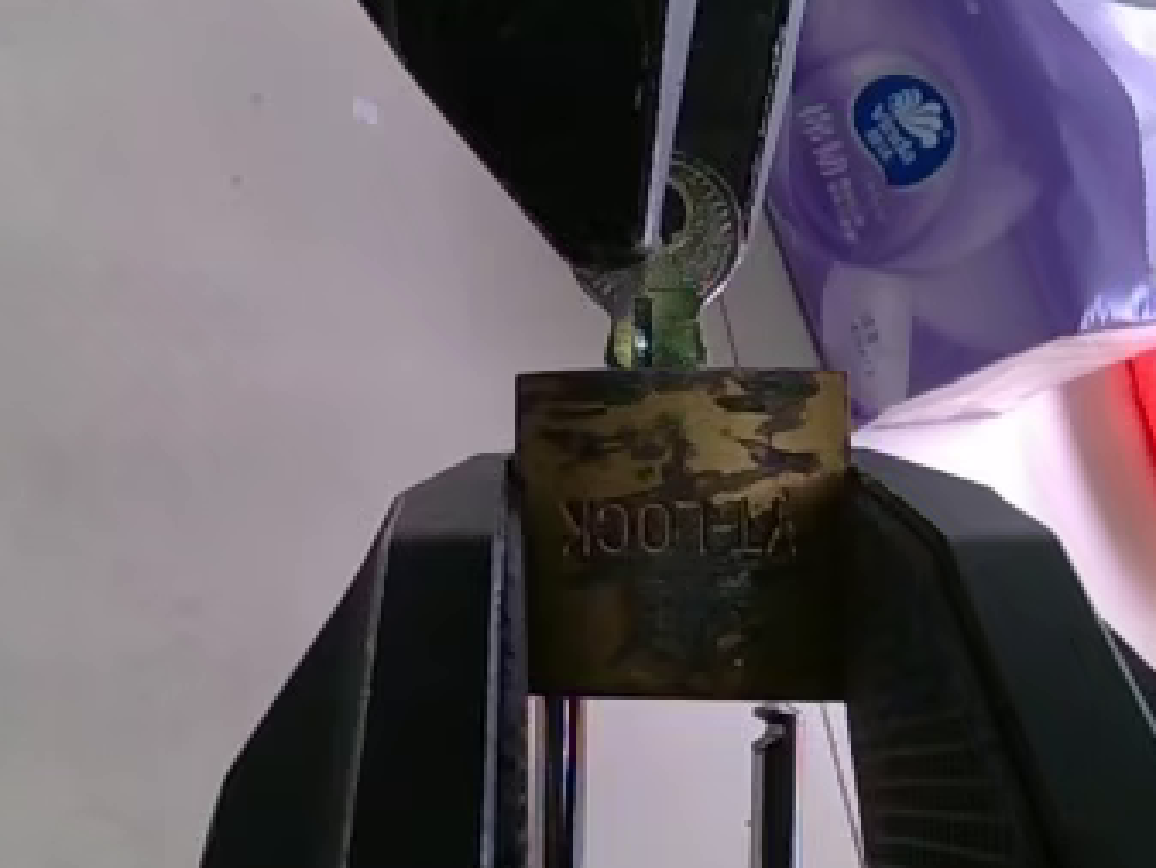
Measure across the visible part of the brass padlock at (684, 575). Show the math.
Physical size ≈ 2.3 cm
Endpoints: (684, 372), (684, 698)
Apparent size = 698 − 372 = 326 px
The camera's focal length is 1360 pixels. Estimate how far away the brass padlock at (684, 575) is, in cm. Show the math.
Distance from the camera = focal length × physical size / apparent size = 1360 × 2.3 / 326 = 9.6 cm
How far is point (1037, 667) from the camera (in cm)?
6.7
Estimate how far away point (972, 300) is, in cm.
28.7
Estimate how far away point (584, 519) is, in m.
0.096
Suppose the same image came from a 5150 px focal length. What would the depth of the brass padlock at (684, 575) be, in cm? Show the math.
Distance from the camera = focal length × physical size / apparent size = 5150 × 2.3 / 326 = 36.3 cm
